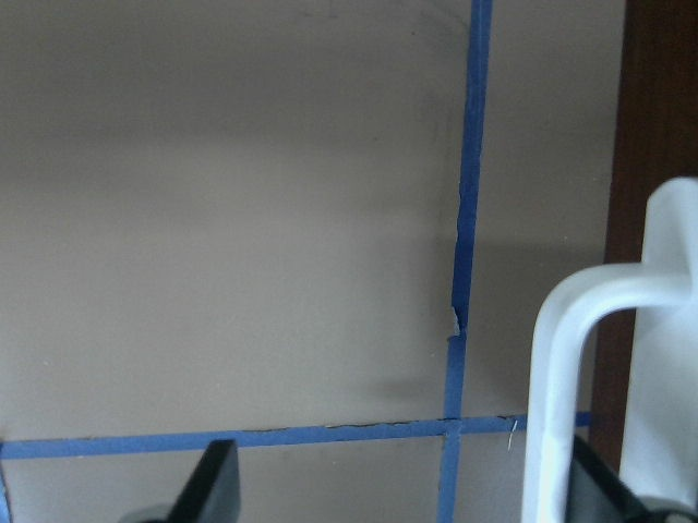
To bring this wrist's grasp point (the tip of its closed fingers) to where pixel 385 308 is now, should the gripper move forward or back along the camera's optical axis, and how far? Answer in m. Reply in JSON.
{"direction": "forward", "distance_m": 0.102}

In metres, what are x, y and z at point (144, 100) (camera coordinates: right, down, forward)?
(-0.093, -0.070, 0.222)

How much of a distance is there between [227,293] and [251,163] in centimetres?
6.4

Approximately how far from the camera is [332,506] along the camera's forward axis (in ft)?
0.935

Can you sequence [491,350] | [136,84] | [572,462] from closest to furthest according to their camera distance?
[572,462] < [136,84] < [491,350]

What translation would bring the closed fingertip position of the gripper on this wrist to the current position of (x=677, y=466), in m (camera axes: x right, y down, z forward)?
(0.098, 0.011, 0.010)

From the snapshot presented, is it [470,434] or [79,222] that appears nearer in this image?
[79,222]

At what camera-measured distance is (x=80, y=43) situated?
0.700ft

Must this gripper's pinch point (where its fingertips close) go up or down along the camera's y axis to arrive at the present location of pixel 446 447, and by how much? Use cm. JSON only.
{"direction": "down", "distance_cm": 4.7}

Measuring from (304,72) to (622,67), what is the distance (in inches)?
6.16

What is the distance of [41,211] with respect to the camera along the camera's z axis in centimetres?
22.7

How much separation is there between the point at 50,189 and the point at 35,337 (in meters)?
0.072

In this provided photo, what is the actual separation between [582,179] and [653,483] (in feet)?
0.480

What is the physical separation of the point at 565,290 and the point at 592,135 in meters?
0.124

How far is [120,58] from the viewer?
21.7 cm

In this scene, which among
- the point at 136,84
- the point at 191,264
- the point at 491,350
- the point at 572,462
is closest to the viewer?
the point at 572,462

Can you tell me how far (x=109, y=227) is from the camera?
0.233 m

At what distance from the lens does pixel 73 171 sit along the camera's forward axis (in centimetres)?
22.5

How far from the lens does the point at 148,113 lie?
0.734ft

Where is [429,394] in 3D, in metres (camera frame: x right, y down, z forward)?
(0.041, 0.075, 0.277)

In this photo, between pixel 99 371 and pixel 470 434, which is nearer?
pixel 99 371

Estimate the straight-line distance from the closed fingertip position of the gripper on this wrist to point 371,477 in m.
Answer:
0.140

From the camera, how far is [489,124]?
0.246 meters

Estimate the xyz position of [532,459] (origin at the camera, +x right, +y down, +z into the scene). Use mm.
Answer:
(55, 62, 155)

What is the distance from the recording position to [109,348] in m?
0.246

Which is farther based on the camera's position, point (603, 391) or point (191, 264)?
point (603, 391)
